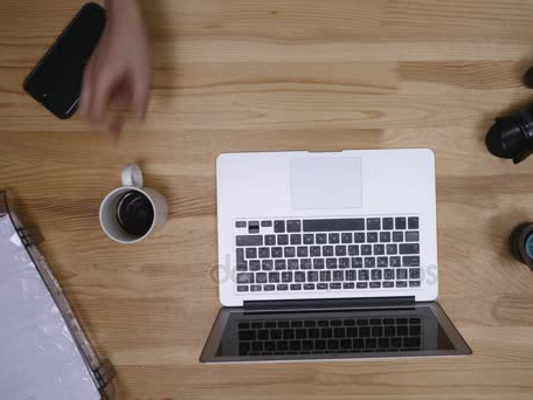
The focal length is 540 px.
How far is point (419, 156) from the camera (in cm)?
81.4
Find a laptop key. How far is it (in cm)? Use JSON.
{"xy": [334, 225], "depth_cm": 79.8}
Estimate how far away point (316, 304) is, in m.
0.790
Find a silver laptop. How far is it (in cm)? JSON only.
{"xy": [327, 256], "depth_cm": 79.8}
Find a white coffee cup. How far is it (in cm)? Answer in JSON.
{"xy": [113, 200], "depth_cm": 76.5}
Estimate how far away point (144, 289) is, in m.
0.823
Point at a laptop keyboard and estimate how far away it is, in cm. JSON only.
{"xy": [326, 254], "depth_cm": 79.8}
